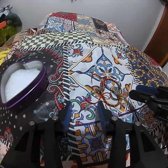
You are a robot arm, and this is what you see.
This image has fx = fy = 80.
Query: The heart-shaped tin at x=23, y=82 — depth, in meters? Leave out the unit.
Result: 0.11
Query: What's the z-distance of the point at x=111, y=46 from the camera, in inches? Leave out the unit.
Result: 9
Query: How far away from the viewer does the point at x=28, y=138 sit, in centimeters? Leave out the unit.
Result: 4
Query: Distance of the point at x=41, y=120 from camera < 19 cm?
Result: yes
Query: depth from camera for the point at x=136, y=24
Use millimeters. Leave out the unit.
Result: 1094
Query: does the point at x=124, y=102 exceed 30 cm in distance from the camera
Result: no
